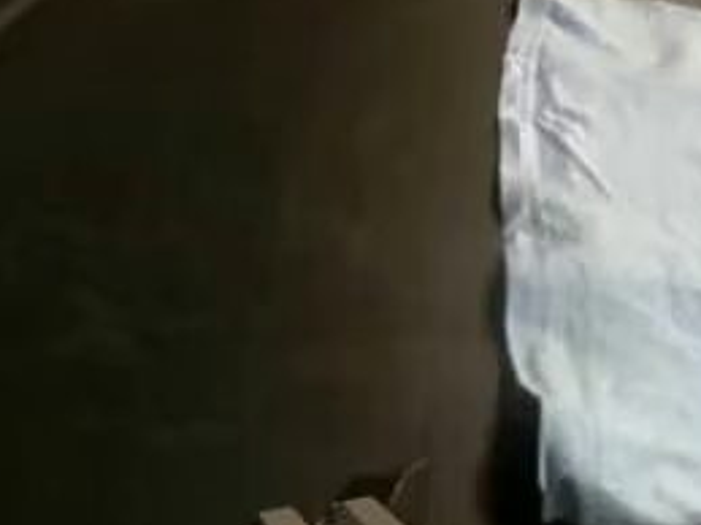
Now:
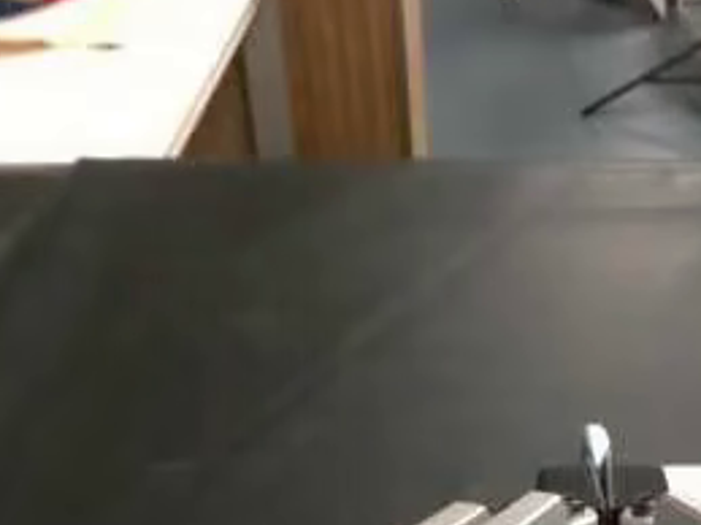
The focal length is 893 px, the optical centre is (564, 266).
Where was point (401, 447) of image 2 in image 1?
[412, 69]
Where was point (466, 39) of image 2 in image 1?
out of view
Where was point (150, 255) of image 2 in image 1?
out of view
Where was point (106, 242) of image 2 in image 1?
out of view
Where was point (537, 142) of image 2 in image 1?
hidden
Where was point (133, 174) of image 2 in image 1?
out of view
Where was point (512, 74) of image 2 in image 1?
hidden
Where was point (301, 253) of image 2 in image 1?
out of view
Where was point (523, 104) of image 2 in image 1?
hidden
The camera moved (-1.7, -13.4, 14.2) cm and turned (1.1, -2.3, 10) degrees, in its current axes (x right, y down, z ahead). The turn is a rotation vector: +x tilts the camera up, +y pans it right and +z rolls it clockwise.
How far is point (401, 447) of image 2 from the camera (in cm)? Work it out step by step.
Match in image 1: (412, 69)
Lens distortion: small
Without the rotation = (412, 69) rotated by (-1.1, 2.3, -10) degrees = (419, 114)
Disparity in y = 114 - 447 = -333 px
Pixels from centre = 114 - 266 = -152 px
Depth = (focal length * move down - pixels from centre * move ahead) / disparity = (893 * (-13.4) - (-152) * 14.2) / (-333) = (-11966.2 - (-2158.4)) / (-333) = -9807.8 / (-333) = 29.5 cm
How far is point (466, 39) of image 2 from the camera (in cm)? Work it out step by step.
Match in image 1: out of view, so can't triangulate
Depth by eye: about 278.5 cm
